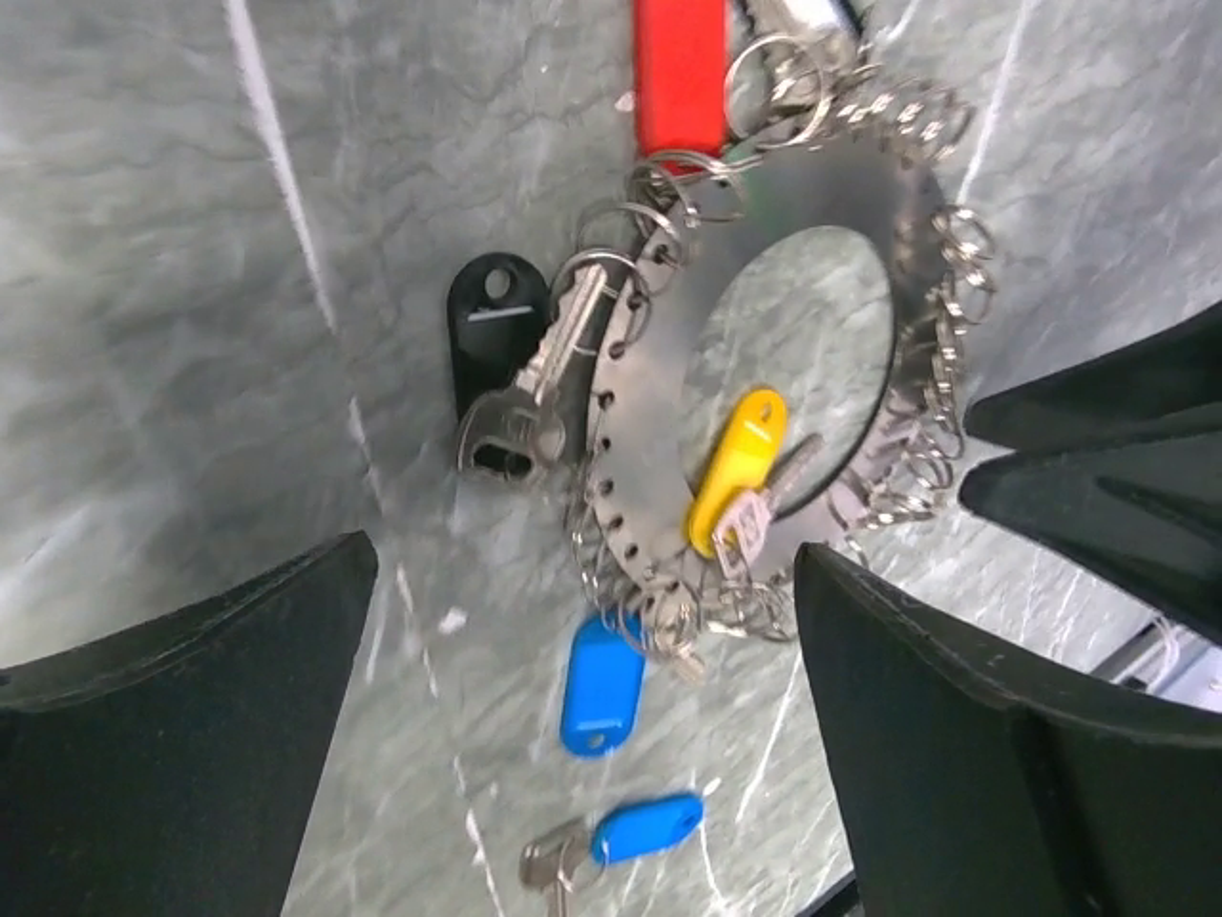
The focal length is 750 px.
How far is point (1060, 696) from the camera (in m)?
0.074
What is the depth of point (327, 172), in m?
0.128
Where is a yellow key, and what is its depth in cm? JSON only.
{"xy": [736, 461], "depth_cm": 20.3}
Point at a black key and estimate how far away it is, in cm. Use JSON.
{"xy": [493, 335], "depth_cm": 15.2}
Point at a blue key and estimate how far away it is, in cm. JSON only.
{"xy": [602, 684], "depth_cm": 21.1}
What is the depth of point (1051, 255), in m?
0.262
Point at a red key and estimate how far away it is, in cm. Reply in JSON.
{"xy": [678, 65], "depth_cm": 15.1}
